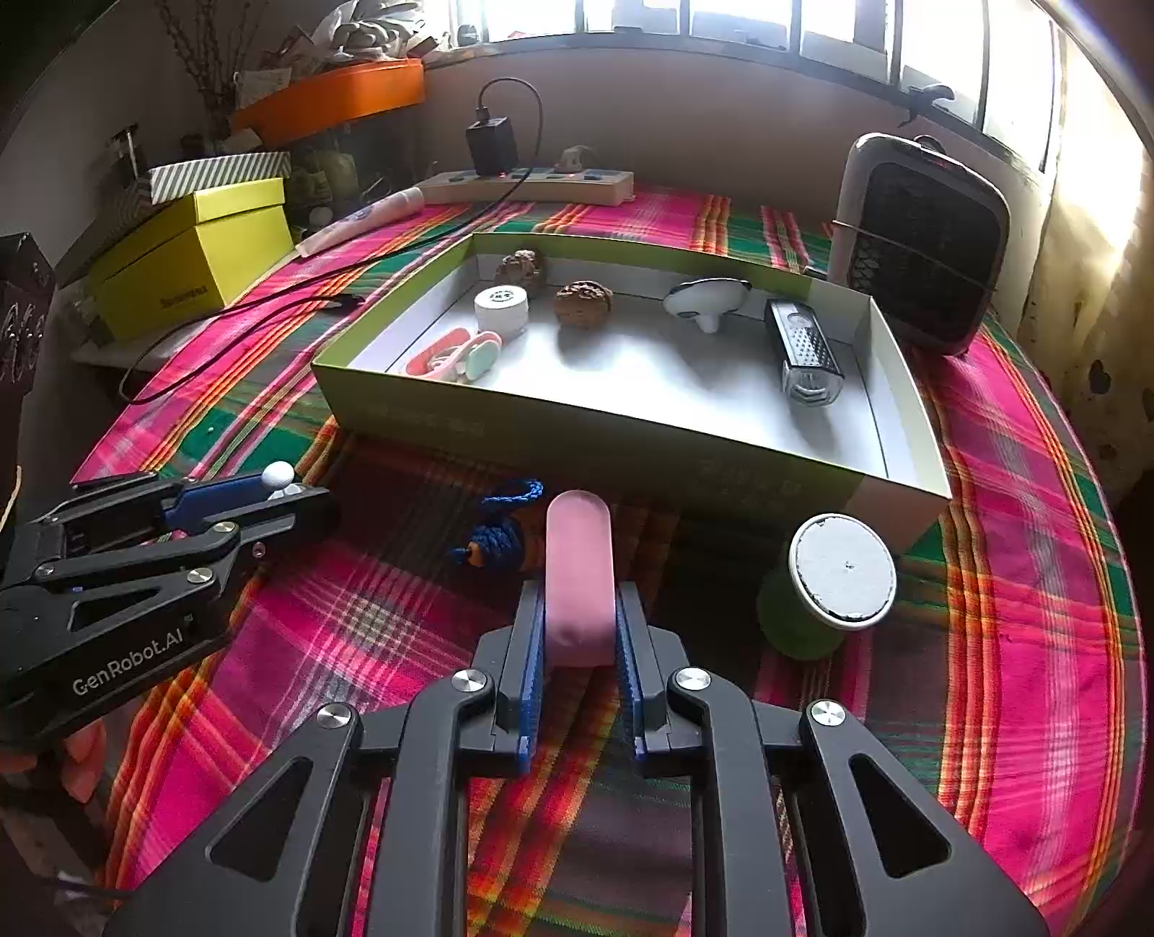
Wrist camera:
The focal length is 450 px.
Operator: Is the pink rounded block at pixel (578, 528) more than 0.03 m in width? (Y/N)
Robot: N
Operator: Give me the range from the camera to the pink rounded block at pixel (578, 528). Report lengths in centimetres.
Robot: around 11.8 cm
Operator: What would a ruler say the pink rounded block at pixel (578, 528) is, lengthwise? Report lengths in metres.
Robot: around 0.048 m
